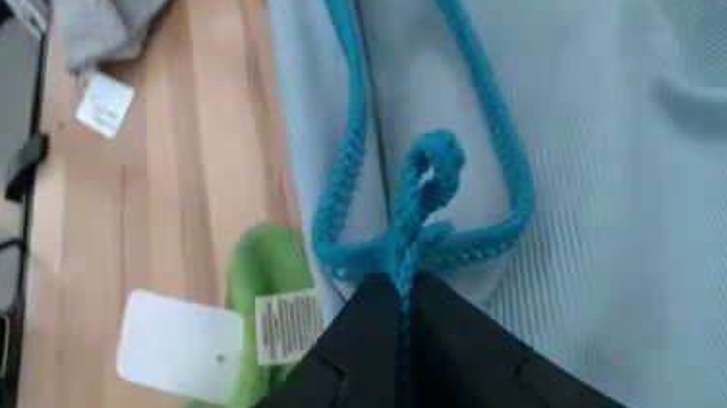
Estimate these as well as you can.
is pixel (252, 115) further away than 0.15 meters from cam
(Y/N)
Y
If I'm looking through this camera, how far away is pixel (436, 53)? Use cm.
14.4 centimeters
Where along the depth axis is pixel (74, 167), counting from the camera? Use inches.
16.5 inches
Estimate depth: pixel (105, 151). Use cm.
39.6 centimeters
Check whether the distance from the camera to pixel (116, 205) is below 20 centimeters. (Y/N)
N
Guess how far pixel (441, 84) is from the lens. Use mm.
141 millimeters
